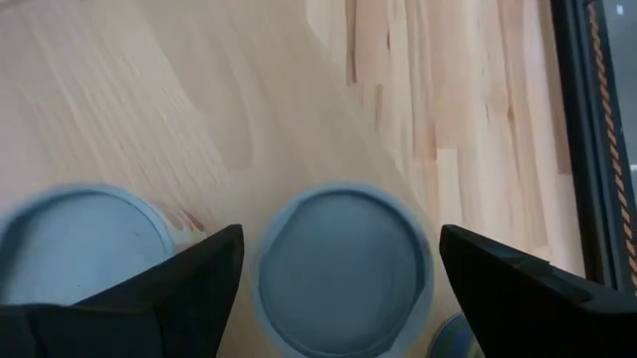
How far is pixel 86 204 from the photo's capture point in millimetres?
114

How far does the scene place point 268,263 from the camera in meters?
0.115

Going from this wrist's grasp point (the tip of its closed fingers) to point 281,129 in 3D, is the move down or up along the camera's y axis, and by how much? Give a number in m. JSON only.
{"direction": "up", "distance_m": 0.047}

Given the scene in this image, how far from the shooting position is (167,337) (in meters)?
0.061

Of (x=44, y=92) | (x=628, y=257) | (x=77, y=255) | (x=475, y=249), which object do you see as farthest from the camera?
(x=628, y=257)

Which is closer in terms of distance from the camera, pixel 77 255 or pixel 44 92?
pixel 77 255

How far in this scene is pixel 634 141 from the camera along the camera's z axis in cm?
35.4

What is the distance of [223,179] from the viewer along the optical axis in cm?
17.1

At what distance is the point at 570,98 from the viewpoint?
361 mm

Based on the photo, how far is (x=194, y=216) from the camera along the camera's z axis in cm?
16.7

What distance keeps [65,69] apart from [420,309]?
0.211m

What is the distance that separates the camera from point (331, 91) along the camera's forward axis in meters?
0.185

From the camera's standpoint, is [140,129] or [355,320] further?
[140,129]

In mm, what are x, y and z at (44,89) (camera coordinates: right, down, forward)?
(-144, -48, 170)

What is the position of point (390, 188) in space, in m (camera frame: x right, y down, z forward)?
(0.041, 0.004, 0.179)

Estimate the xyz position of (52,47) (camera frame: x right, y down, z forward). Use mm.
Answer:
(-143, -72, 173)

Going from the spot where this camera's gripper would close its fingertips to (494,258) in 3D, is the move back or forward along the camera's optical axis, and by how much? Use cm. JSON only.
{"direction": "back", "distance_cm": 2.9}

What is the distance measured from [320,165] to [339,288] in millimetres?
76

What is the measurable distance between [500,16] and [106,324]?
46.8cm

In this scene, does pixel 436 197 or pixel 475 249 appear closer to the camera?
pixel 475 249

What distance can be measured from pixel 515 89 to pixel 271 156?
1.078 feet

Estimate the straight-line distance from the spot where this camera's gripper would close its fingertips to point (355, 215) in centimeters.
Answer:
1.5

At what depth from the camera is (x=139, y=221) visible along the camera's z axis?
11.5 cm

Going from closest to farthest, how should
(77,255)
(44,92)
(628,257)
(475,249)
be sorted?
(475,249) < (77,255) < (44,92) < (628,257)

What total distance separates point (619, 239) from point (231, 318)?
1.307 ft

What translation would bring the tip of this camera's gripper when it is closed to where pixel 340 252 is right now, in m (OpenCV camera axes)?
(-0.001, 0.008, 0.013)

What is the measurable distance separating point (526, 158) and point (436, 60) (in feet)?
0.484
